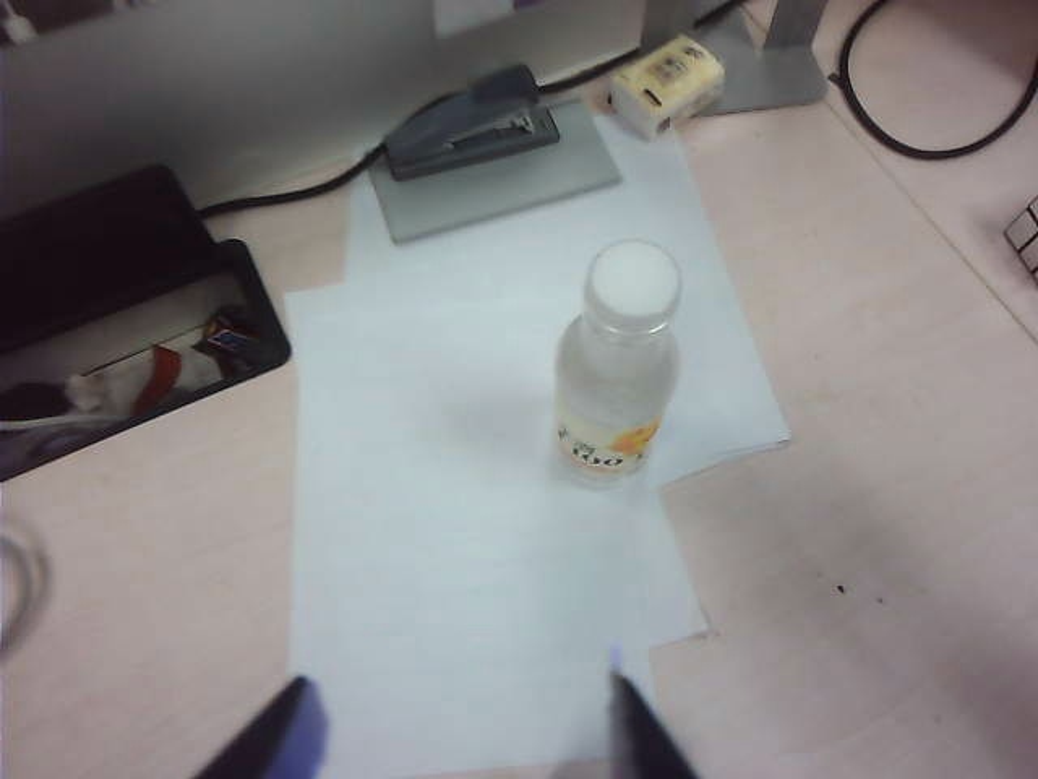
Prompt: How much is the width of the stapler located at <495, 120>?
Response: 5.1 cm

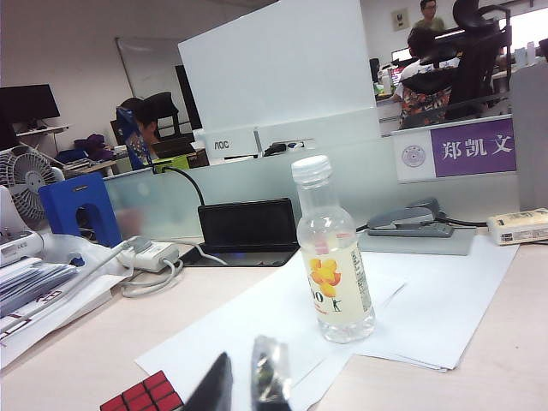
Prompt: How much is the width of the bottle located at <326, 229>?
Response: 5.7 cm

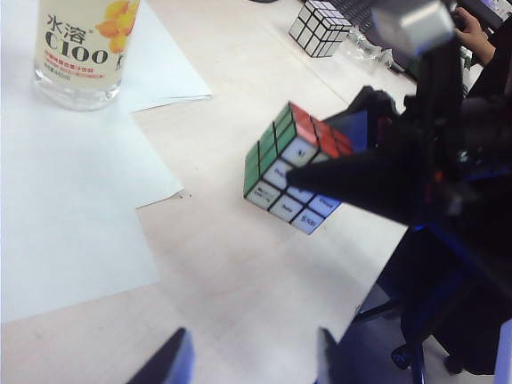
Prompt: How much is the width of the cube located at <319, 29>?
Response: 7.7 cm

